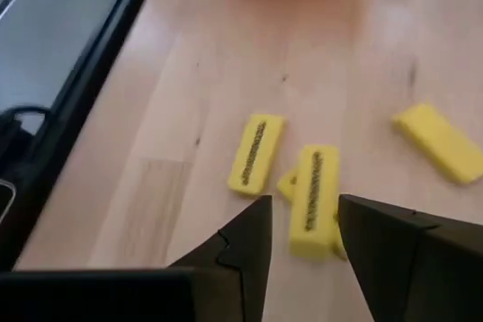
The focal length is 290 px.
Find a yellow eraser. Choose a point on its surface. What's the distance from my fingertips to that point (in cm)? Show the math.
Where the fingertips would meet: pixel (309, 209), depth ~ 10.9 cm
Yellow eraser: pixel (263, 129), depth ~ 18.3 cm
Ahead = object depth - fingertip depth = 18.3 - 10.9 = 7.4 cm
Right of the fingertips ~ -2.2 cm
Down from the fingertips ~ -3.7 cm
Straight-line distance = sqrt(ahead**2 + right**2 + down**2) = sqrt(7.4**2 + (-2.2)**2 + (-3.7)**2) = 8.6 cm
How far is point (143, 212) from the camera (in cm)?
17.9
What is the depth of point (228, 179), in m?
0.183
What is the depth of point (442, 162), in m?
0.167
